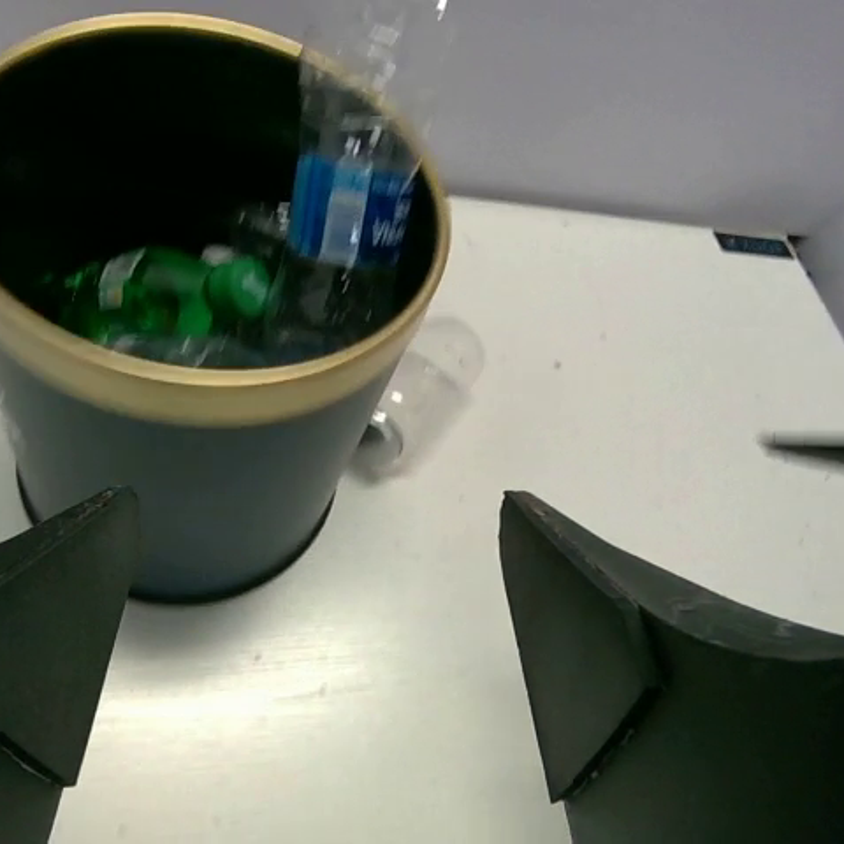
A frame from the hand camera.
Align with the small bottle at (426, 396): left or right?
Answer:
right
how far forward must the claw go to be level with the blue label at (350, 206)
Use mm. Digits only.
Answer:
193
How far must the arm move sideways so the gripper is aligned with the bin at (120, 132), in mm? Digits only. Use signs: + is right.
Answer:
-116
How far ahead along the tool axis is the small bottle at (426, 396) from the TCP, in mm? Digits only.
Answer:
283
